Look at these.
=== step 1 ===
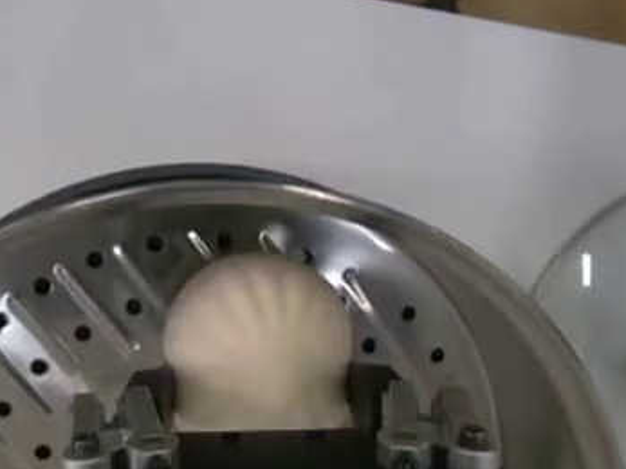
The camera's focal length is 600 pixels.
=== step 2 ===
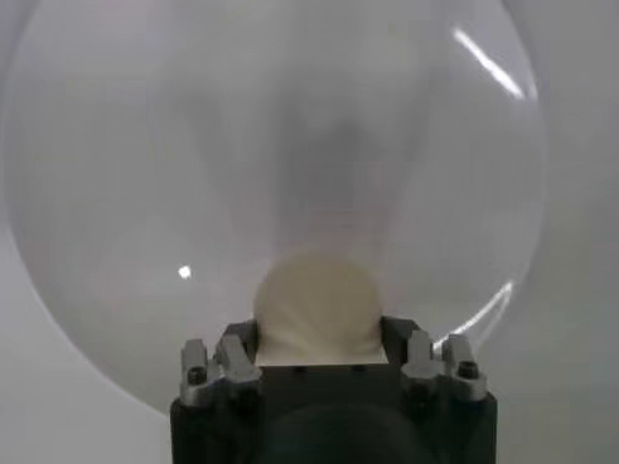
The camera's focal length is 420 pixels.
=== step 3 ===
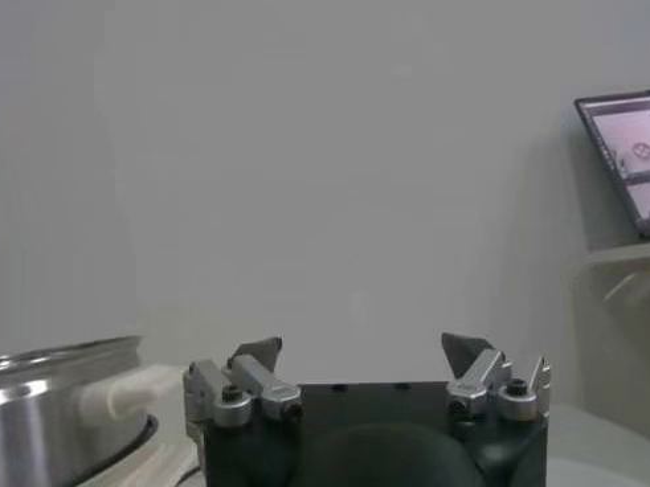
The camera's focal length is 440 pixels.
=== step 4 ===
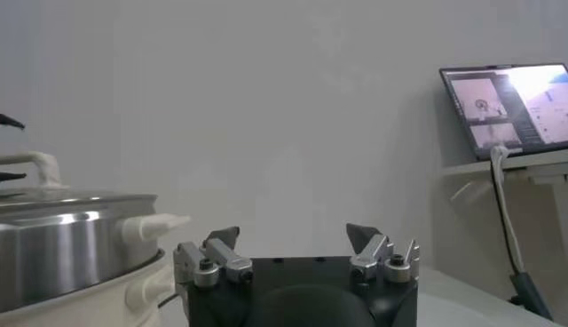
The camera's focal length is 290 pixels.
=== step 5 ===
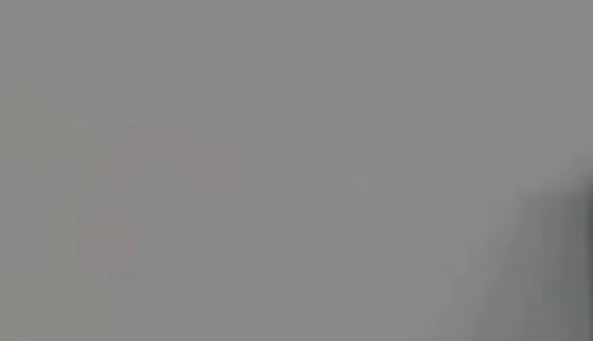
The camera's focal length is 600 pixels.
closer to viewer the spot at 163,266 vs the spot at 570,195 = The spot at 163,266.
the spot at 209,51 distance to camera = 67 cm.
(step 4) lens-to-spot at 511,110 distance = 67 cm.
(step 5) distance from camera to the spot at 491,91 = 74 cm.
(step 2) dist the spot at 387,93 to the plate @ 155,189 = 15 cm.
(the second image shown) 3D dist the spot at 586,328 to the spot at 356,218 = 20 cm.
